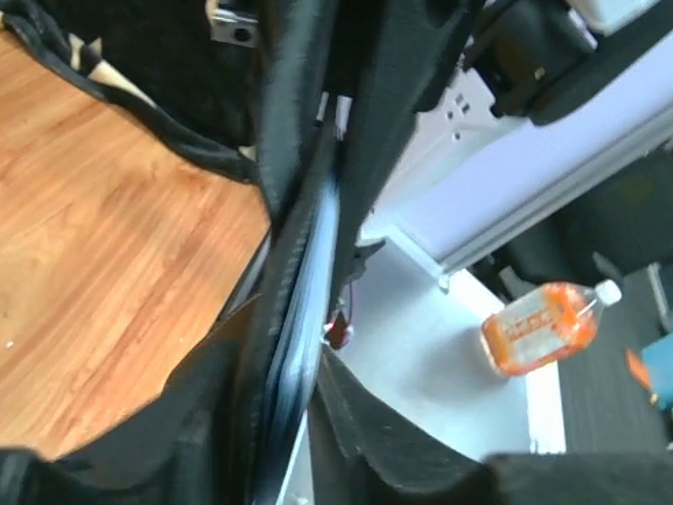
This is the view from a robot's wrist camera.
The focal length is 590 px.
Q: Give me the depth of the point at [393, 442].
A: 8.3 centimetres
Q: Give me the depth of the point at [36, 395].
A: 43.9 centimetres
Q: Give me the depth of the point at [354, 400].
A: 10.1 centimetres
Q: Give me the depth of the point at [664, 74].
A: 78.2 centimetres
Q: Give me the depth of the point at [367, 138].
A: 13.9 centimetres
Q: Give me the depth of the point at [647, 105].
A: 80.6 centimetres
